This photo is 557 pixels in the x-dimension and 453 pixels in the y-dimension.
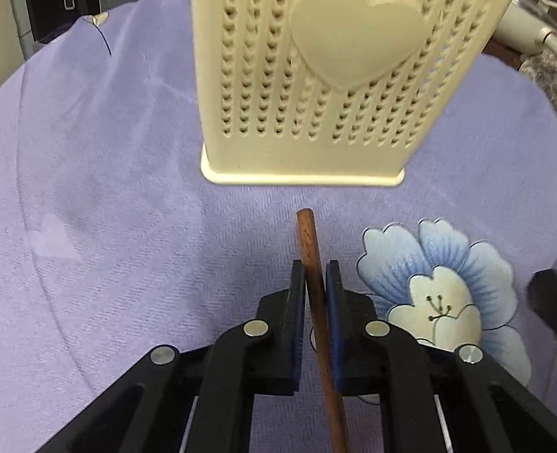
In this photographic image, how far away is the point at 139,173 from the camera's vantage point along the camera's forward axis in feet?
0.573

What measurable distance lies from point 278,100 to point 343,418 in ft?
0.487

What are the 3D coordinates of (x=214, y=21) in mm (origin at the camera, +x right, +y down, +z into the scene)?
(-26, -75, 93)

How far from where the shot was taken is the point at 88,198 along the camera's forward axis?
0.162 m

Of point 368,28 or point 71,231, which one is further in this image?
point 71,231

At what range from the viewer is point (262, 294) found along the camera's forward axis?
0.148m

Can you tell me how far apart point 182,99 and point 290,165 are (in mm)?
110

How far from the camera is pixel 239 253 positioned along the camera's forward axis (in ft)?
0.516

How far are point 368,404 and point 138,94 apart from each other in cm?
26.0

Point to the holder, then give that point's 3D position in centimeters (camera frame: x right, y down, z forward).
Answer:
(339, 60), at (2.4, -6.8, 11.0)

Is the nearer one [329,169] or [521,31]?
[329,169]

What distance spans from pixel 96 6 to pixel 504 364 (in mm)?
870

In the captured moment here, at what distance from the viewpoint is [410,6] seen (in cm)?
8.5

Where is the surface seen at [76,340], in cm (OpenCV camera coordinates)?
(-10.3, 6.0, 12.1)

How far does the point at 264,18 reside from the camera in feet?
0.304

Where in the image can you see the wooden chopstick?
(314, 267)

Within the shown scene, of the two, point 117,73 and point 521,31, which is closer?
point 117,73

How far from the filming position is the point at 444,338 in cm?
14.0

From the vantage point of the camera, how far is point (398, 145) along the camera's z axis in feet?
0.529
